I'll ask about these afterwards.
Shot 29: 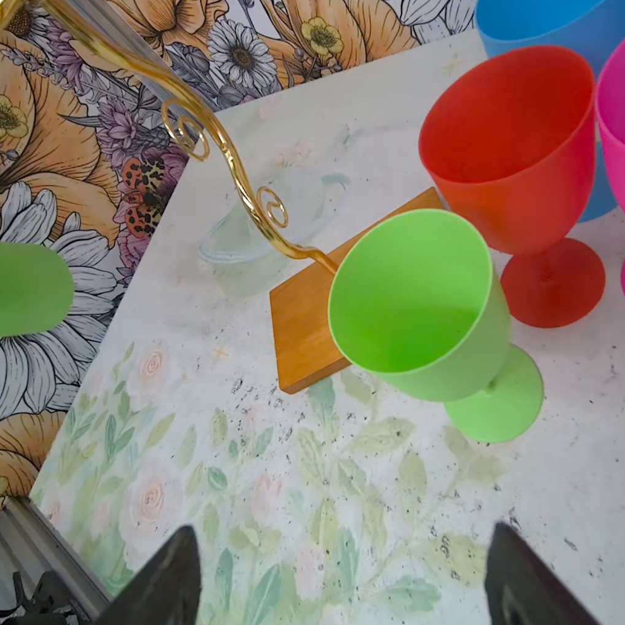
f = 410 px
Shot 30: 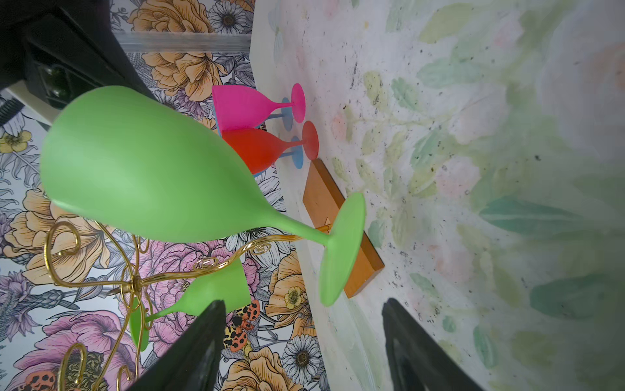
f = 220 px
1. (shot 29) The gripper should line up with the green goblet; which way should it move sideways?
right
